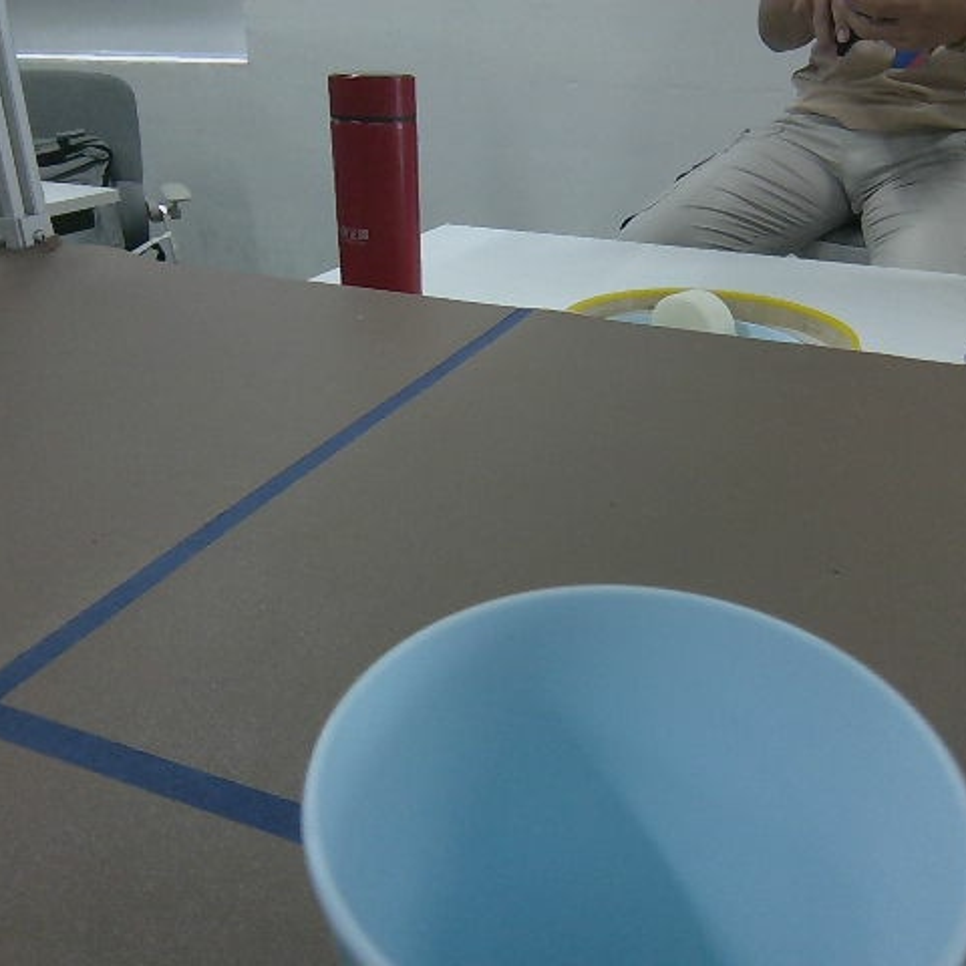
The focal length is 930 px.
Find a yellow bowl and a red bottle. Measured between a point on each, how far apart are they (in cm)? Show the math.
Yellow bowl: at (797, 318), depth ≈ 72.9 cm
Red bottle: at (373, 182), depth ≈ 69.4 cm
Difference across the image ≈ 33.9 cm
Depth difference = 72.9 − 69.4 = 3.5 cm
Distance = √(difference across the image² + depth difference²) = √(33.9² + 3.5²) = 34.1 cm
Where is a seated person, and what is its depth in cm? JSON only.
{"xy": [892, 121], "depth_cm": 134.6}
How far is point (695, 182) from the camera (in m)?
1.402
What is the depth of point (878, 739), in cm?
12.4
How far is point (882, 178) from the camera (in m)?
1.354
